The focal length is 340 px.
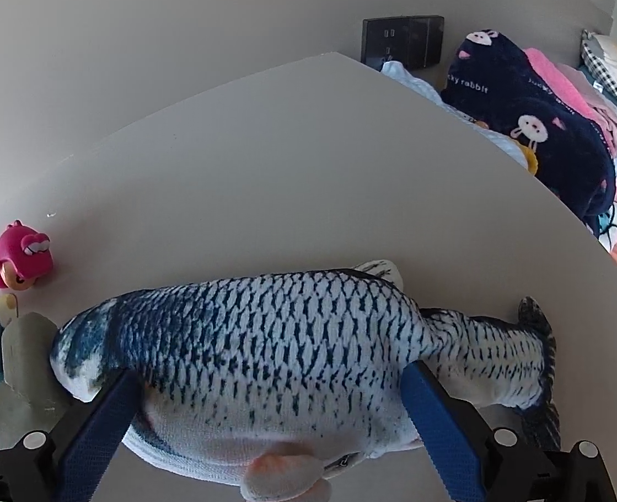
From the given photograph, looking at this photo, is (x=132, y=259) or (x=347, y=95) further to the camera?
(x=347, y=95)

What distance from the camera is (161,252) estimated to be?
18.7cm

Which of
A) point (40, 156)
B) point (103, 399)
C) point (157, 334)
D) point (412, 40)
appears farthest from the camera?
point (412, 40)

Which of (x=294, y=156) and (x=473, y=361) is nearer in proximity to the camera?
(x=473, y=361)

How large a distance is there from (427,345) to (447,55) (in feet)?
1.745

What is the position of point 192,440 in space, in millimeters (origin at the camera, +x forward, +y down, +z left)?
(90, 60, 35)

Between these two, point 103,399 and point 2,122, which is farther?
point 2,122

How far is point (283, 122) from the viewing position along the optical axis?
0.858ft

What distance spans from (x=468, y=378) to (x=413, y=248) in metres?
0.096

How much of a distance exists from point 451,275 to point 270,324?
0.120 metres

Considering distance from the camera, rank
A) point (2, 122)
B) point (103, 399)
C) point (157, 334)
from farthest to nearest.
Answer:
point (2, 122), point (157, 334), point (103, 399)

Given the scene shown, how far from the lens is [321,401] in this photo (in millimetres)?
99

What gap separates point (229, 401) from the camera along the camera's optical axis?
0.095 m

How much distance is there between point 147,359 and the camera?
10.3 centimetres

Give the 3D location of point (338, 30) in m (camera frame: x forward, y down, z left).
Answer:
(0.337, -0.258, -0.042)

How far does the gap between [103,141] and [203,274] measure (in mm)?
189

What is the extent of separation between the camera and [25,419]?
9.9 centimetres

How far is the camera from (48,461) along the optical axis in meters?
0.049

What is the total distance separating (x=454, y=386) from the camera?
10.5 centimetres

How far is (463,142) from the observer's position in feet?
0.840

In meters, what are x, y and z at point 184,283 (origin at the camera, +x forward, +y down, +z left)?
(0.175, 0.017, 0.067)

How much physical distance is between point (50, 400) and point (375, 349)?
0.142 meters

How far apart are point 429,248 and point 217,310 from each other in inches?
5.19
